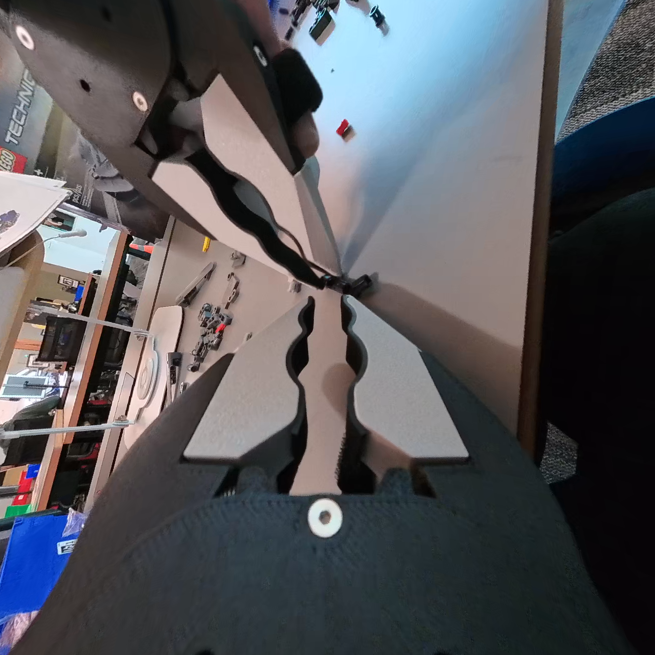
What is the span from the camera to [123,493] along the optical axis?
56mm

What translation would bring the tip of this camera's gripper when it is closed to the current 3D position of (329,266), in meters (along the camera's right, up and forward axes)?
(0.001, 0.019, 0.004)

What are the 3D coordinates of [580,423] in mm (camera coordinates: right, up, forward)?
(131, -50, 143)

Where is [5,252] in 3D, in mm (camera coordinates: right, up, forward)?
(-334, 77, 285)

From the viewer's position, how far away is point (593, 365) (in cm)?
15.1

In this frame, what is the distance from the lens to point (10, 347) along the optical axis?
29.5 cm

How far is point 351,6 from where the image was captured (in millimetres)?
230

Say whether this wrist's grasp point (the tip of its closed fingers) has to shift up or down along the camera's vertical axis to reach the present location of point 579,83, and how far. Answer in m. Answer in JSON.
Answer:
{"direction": "up", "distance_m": 0.621}

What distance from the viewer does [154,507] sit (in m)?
0.054

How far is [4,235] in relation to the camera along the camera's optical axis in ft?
0.972

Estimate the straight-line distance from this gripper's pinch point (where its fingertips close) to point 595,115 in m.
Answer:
1.056

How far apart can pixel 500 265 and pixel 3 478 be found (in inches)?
201.07

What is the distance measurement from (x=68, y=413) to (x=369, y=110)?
2.054m

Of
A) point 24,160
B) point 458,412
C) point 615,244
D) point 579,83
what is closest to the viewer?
point 458,412

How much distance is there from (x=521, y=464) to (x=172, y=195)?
0.176 meters

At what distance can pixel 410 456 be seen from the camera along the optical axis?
63 mm

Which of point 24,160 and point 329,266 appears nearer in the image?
point 329,266

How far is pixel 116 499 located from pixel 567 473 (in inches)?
31.58

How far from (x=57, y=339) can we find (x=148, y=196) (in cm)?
338.2

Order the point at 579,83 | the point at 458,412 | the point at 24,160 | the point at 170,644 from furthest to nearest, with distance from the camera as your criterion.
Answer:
the point at 579,83 > the point at 24,160 > the point at 458,412 > the point at 170,644

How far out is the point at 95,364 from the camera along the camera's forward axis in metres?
1.651

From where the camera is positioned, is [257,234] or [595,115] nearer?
[257,234]

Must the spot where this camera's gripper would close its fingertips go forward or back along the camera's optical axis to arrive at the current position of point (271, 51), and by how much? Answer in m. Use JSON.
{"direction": "back", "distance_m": 0.037}

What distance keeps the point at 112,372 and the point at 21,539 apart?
4012mm

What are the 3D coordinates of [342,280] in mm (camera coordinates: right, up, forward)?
(9, 28, 166)

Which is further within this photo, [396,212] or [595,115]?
[595,115]

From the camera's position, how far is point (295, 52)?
4.49 inches
